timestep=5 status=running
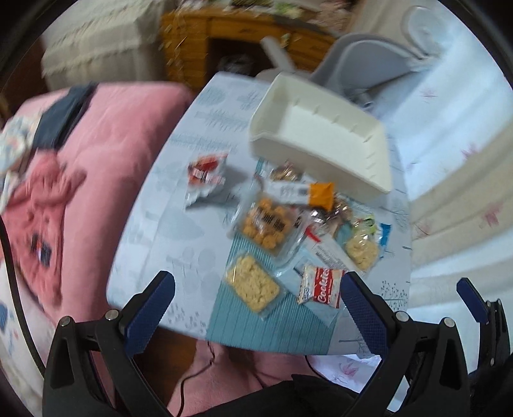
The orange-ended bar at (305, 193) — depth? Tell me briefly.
The camera is 34.0 cm from the orange-ended bar at (305, 193).
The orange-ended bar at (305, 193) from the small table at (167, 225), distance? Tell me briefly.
About 25.2 cm.
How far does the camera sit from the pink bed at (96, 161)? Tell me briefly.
I'd say 47.0 cm.
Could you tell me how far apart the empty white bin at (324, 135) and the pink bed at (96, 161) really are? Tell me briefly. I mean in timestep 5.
About 70.1 cm, straight-line.
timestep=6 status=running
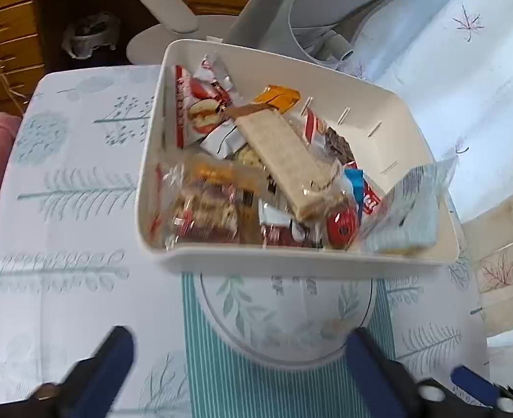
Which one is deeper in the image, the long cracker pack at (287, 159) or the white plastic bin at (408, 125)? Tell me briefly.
The white plastic bin is more distant.
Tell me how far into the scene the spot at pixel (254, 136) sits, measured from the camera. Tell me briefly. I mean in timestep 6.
It's roughly 27.9 cm from the lens.
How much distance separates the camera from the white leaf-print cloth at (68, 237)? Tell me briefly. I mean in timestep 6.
About 24.5 cm from the camera.
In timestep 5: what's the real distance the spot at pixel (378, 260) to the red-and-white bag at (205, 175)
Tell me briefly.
I'd say 40.3 cm.
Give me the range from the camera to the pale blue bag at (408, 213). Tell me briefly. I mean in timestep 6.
It's about 23.4 cm away.
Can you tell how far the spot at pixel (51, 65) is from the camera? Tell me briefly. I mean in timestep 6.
The camera is 94.2 cm from the spot at pixel (51, 65).
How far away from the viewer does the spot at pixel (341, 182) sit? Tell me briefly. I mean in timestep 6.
Somewhere near 29.1 cm.
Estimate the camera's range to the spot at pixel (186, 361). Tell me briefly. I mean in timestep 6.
Close to 22.6 cm.
